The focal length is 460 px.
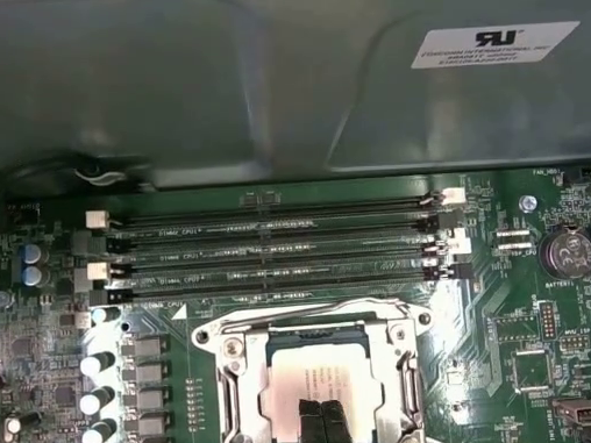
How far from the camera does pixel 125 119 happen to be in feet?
0.430

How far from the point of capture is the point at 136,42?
3.58 inches

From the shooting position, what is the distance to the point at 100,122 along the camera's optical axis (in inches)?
5.20

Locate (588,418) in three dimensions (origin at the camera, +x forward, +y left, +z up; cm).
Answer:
(18.0, -11.8, -7.9)

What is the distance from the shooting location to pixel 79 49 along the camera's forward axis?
0.303 feet

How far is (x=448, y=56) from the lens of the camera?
3.99 inches

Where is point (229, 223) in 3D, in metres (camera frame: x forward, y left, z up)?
(0.197, 0.028, -0.001)

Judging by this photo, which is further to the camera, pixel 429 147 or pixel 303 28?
pixel 429 147

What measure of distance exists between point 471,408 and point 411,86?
0.144m

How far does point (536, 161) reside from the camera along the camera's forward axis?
20.3cm

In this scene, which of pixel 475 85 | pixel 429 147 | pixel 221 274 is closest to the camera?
pixel 475 85

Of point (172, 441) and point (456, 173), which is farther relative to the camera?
point (456, 173)

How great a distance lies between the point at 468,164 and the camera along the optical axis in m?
0.201

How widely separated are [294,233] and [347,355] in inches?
2.17

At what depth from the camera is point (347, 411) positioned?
0.182 meters

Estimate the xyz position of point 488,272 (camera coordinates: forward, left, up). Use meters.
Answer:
(0.200, -0.084, -0.022)

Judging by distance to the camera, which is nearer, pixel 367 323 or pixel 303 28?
pixel 303 28

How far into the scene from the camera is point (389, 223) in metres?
0.198

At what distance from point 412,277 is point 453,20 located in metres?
0.128

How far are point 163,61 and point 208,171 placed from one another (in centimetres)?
9.2

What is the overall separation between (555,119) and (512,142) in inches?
0.97

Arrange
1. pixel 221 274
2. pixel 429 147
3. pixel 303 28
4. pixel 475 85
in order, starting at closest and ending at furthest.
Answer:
pixel 303 28
pixel 475 85
pixel 429 147
pixel 221 274

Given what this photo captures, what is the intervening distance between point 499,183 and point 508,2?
0.448ft
